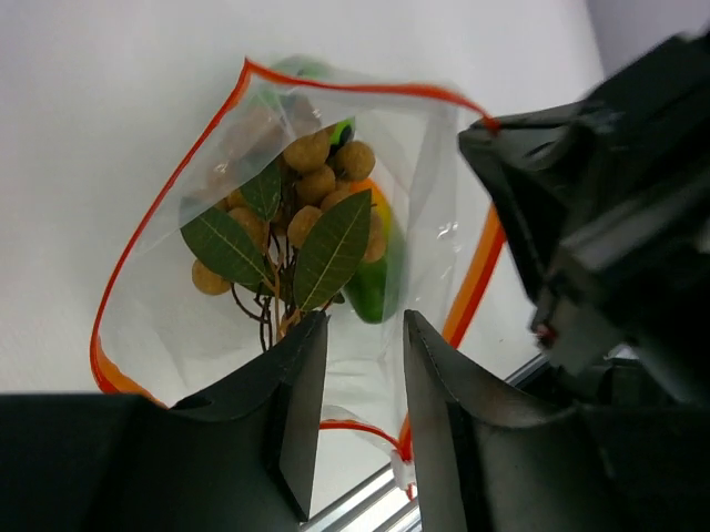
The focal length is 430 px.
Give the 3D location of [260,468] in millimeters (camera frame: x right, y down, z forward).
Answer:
(-14, 28, 61)

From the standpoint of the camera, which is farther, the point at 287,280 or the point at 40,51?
the point at 40,51

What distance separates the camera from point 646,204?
0.091 metres

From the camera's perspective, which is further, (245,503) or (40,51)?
(40,51)

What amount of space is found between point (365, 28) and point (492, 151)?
0.974ft

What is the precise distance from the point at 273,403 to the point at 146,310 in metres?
0.260

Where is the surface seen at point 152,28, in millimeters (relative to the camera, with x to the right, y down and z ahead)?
(-149, -171, 307)

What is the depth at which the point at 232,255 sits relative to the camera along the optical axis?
0.230 m

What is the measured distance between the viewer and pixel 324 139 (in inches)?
10.40

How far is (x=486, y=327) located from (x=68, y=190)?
380 mm

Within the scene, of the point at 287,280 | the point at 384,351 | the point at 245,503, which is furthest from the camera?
the point at 384,351

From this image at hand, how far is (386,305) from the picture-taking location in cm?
33.5

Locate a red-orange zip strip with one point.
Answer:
(334, 83)

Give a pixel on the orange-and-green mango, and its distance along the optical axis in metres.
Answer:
(372, 278), 0.314 metres

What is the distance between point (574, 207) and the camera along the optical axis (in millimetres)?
119

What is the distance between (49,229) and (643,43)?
0.698m

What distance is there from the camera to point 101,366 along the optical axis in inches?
11.10

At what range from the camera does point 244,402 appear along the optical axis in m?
0.073

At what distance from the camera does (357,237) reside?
24.1 cm
